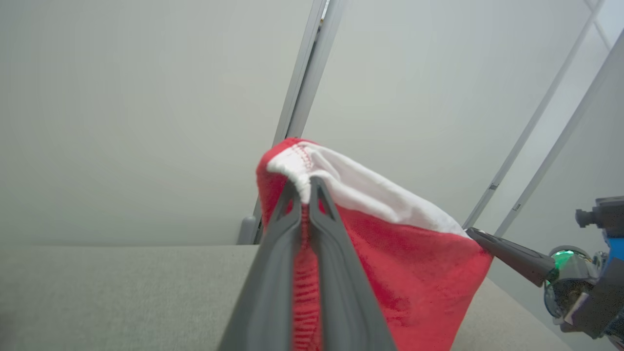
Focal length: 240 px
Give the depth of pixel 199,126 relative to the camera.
53.8 cm
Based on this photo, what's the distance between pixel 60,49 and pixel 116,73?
9.1 cm
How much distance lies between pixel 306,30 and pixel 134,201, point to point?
56.6 cm
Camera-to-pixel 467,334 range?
37.1 cm
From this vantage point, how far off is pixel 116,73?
44.2 cm
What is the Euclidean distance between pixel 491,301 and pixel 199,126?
73.7 cm
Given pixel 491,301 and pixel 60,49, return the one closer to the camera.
Pixel 60,49
